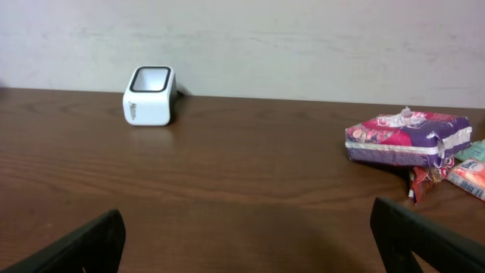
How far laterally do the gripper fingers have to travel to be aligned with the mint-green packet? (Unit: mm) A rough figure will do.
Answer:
Right 346 mm
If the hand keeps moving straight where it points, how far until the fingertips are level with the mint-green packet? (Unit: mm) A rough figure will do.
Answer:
~250 mm
